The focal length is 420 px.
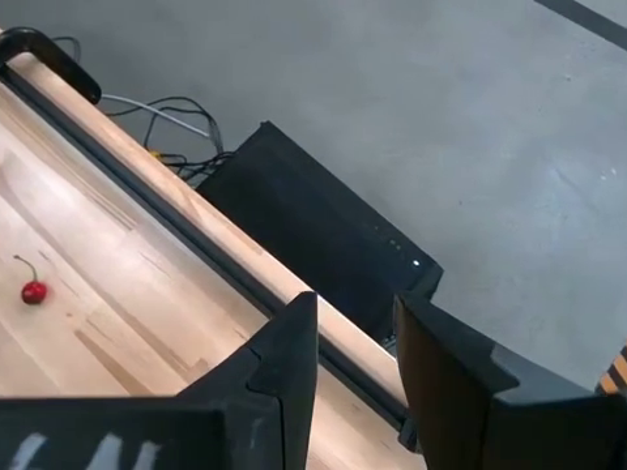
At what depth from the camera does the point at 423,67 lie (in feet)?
4.749

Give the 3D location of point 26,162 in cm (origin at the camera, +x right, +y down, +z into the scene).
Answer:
(-32.4, -8.2, 47.9)

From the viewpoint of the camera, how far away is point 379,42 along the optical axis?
1494 millimetres

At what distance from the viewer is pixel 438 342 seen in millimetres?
74

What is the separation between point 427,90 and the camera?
1.421 meters

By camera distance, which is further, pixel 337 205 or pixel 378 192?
pixel 378 192

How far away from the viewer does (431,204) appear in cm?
131.4

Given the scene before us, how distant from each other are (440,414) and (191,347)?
1.202ft

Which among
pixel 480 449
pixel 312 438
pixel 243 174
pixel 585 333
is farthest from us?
pixel 585 333

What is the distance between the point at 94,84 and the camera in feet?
1.859

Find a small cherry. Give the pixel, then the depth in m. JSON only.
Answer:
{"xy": [33, 293], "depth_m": 0.427}

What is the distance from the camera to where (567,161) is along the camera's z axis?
1.300 meters

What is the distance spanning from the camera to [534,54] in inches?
55.62

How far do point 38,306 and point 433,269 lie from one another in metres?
0.589

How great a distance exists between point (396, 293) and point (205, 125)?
102.1cm

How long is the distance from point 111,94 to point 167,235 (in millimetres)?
1366

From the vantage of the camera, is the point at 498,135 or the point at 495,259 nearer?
the point at 495,259

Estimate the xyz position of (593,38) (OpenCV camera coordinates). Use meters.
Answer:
(0.947, -0.664, 1.401)
